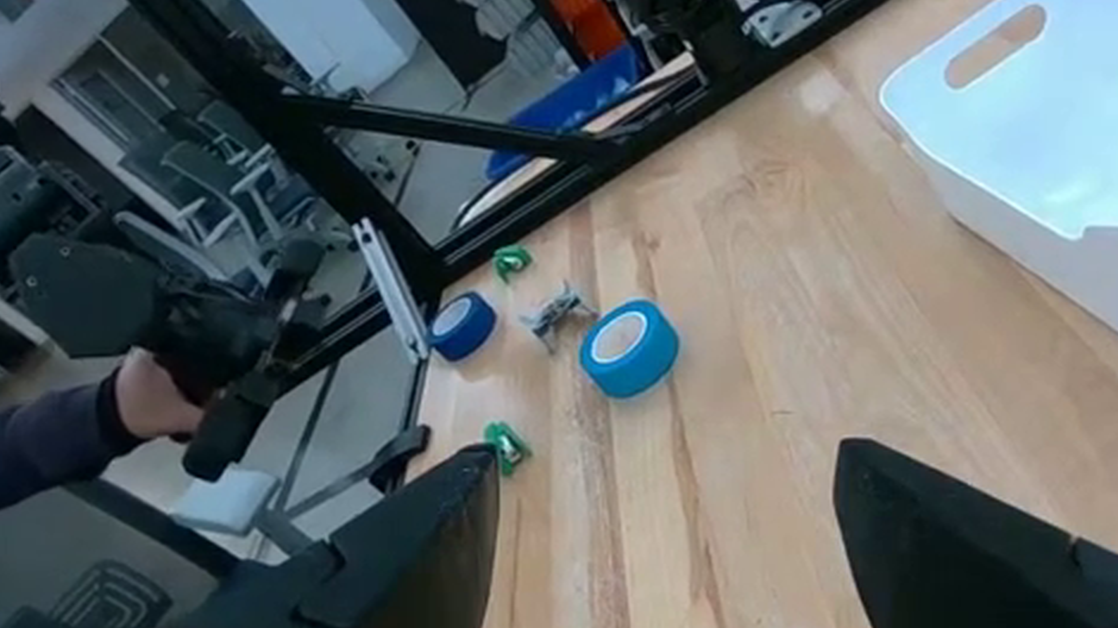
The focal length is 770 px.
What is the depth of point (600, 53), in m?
2.608
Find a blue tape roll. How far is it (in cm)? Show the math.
Pixel: (626, 355)
Edges: (597, 382), (662, 317)
Apparent span = sqrt((662 - 597)^2 + (382 - 317)^2) = 92 px
Actual span ≈ 5.8 cm
Depth = focal length * actual span / apparent span = 770 * 5.8 / 92 = 48.5 cm
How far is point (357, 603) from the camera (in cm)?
6.2
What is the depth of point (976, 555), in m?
0.072
